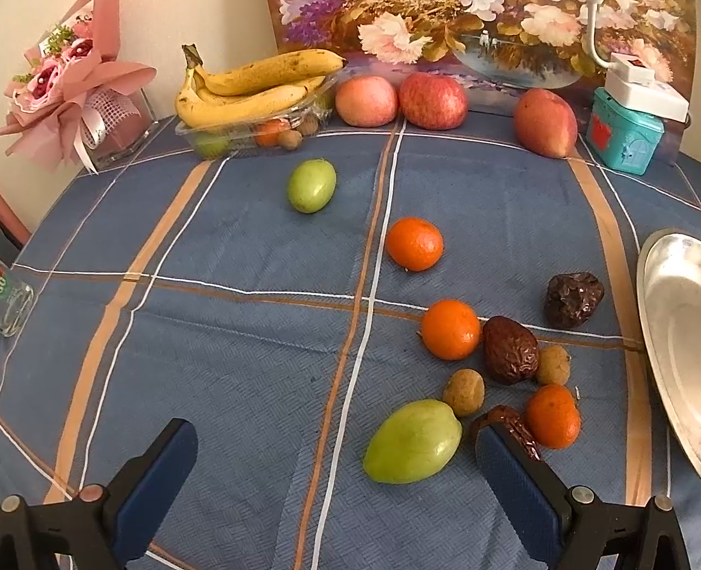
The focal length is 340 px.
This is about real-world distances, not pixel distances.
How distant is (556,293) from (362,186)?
18.7cm

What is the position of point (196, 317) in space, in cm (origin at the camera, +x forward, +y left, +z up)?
(23.7, 11.8, -2.3)

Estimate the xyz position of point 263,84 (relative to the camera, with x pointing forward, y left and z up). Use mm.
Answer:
(332, 97, 237)

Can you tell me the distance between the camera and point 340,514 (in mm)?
150

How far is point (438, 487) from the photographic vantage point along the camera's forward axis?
15.2 centimetres

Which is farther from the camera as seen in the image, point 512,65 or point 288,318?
point 512,65

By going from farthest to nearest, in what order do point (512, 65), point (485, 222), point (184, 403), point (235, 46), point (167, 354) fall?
point (235, 46), point (512, 65), point (485, 222), point (167, 354), point (184, 403)

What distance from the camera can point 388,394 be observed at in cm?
18.8

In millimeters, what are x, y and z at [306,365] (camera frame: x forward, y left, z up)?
(205, 27, -50)

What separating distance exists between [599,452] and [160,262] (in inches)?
14.96

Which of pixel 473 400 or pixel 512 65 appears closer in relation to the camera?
pixel 473 400

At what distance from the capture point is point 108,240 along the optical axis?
32.2cm

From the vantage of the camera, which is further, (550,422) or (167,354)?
(167,354)

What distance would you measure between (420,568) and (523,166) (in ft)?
1.122

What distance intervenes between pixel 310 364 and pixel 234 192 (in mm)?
209

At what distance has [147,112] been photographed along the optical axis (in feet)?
1.592

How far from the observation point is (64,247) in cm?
34.2

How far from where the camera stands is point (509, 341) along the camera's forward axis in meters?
0.171

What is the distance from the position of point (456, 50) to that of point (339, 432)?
1.385 ft

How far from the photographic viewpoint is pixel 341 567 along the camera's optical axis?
13.1 cm

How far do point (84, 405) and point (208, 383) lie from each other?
0.431 ft

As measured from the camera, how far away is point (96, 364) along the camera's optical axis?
224 mm

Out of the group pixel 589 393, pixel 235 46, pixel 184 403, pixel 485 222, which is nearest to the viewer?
pixel 589 393
